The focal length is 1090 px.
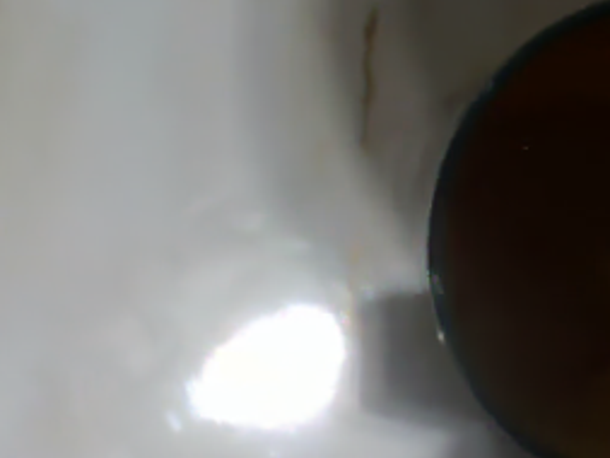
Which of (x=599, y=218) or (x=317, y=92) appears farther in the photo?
(x=317, y=92)

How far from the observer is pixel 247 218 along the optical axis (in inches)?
10.89

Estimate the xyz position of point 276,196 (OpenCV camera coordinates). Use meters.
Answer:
(-0.007, -0.008, 0.276)

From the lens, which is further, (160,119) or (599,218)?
(160,119)

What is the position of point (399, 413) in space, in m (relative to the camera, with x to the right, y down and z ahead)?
(0.024, 0.047, 0.276)

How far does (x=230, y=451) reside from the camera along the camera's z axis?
10.95 inches

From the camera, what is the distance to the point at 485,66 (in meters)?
0.273

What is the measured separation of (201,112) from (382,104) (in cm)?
4.4

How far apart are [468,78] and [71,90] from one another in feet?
0.317

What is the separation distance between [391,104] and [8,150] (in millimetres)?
93

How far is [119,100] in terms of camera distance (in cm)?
27.8

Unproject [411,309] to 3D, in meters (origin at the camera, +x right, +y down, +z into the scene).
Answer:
(0.027, 0.020, 0.275)

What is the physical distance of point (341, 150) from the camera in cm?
27.5

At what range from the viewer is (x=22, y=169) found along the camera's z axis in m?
0.279

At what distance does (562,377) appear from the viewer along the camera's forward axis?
253 millimetres

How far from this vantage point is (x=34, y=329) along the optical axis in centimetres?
28.0

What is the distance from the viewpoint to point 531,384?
25.6 centimetres

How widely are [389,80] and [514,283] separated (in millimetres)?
60

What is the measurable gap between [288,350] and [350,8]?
0.284 feet

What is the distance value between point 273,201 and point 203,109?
28 mm

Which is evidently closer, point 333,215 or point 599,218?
point 599,218
